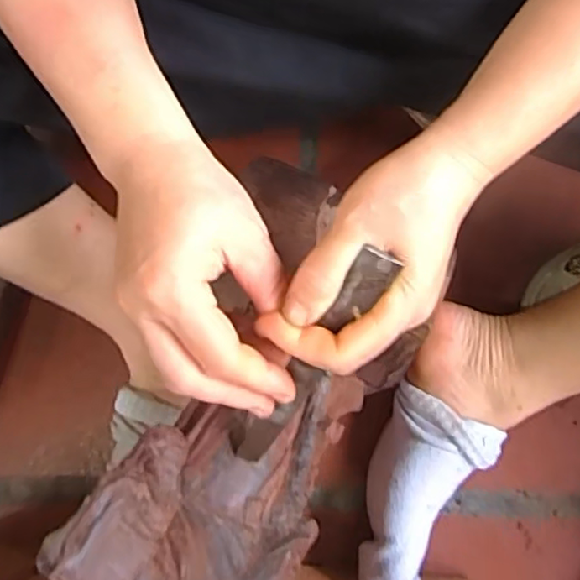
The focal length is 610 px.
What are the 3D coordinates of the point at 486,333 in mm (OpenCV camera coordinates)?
(155, 31, 470)

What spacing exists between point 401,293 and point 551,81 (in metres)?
0.122

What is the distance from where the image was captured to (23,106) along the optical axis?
1.261 feet

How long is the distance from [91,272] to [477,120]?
11.77 inches

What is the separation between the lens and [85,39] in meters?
0.294

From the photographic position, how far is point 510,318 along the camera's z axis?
0.469m

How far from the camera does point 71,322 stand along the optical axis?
587mm

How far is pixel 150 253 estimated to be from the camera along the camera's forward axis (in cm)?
28.3

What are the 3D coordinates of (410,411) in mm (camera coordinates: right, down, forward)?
(96, 89, 482)

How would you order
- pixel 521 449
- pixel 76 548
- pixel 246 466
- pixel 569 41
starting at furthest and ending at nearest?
pixel 521 449
pixel 246 466
pixel 76 548
pixel 569 41

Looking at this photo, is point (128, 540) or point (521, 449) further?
point (521, 449)

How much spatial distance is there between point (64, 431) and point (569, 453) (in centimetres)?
43.0

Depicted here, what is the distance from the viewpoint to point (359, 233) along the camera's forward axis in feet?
0.902

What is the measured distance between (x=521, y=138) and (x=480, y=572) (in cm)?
37.2

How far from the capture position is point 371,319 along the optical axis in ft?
0.932

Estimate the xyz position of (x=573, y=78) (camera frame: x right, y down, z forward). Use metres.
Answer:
(0.134, -0.100, 0.261)

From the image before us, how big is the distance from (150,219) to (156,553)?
0.157 m

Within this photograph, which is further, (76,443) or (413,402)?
(76,443)

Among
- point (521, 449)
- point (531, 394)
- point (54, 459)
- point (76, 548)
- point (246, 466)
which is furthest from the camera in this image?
point (54, 459)

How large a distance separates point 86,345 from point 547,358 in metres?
0.393

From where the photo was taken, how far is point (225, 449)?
1.155 feet

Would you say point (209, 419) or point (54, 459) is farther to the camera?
point (54, 459)

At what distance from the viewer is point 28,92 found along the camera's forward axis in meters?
0.380
